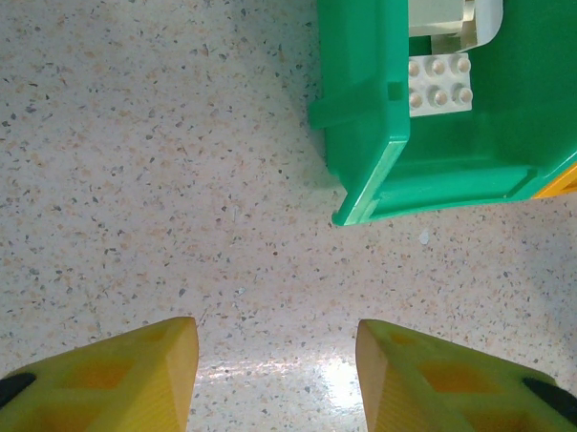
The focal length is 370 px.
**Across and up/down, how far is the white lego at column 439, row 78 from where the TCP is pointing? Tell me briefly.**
Shift it 0.087 meters to the right and 0.042 meters up.

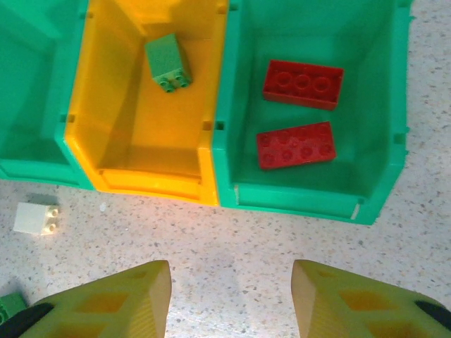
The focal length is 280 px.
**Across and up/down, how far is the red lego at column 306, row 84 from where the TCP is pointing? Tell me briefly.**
Shift it 0.067 meters to the right and 0.034 meters up.

